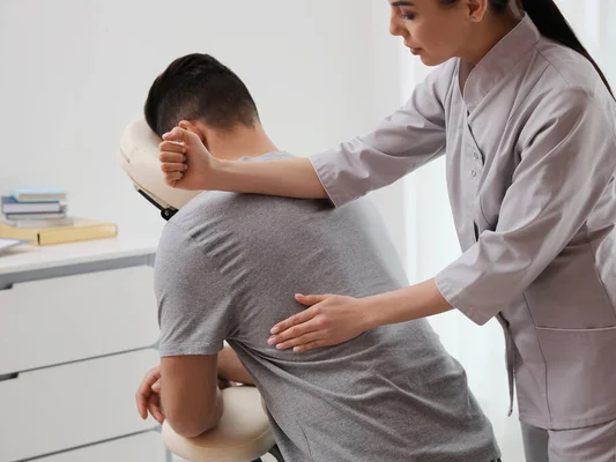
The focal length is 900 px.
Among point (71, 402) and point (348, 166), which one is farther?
point (71, 402)

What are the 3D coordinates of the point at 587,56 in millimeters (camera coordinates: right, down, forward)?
(392, -245, 1261)

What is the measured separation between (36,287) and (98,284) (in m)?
0.16

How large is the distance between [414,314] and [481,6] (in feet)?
1.39

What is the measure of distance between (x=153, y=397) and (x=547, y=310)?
2.38ft

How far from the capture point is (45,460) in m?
2.31

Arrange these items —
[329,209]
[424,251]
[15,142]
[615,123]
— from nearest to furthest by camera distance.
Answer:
1. [615,123]
2. [329,209]
3. [15,142]
4. [424,251]

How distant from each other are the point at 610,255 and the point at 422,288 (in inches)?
10.5

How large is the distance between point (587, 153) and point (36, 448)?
66.5 inches

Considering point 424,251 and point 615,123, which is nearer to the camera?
point 615,123

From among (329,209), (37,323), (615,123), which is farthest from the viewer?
(37,323)

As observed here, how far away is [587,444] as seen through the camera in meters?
1.25

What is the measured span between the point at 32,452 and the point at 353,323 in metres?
1.35

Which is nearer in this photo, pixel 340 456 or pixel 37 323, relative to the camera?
pixel 340 456

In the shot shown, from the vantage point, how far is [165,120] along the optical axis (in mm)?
1599

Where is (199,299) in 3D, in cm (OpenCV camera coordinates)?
(-16, 10, 131)

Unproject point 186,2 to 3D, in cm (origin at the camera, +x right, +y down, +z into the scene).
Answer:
(-40, -75, 296)

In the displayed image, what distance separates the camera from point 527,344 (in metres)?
1.30

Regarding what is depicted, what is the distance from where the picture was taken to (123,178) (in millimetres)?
2904

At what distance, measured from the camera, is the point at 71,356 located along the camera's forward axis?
2.33 meters

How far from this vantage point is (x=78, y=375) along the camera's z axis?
7.71 feet

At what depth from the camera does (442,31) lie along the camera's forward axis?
1203mm

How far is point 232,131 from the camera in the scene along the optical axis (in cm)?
153
